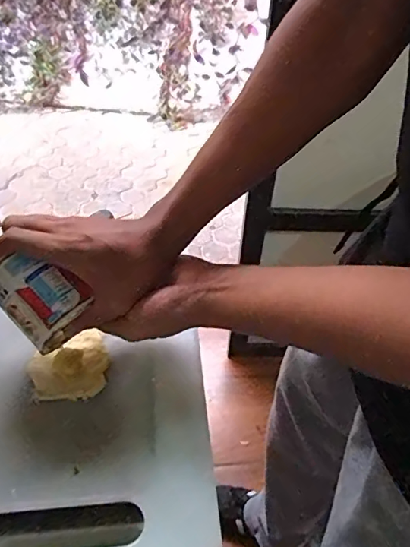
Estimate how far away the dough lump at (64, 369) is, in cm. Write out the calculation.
Edges: (28, 365), (109, 365)
Real size ≈ 7.8 cm
Size in pixels = 109 - 28 = 81 px
Focal length ≈ 470 px
Distance from the camera = focal length · real size / size in pixels = 470 · 7.8 / 81 = 45.3 cm
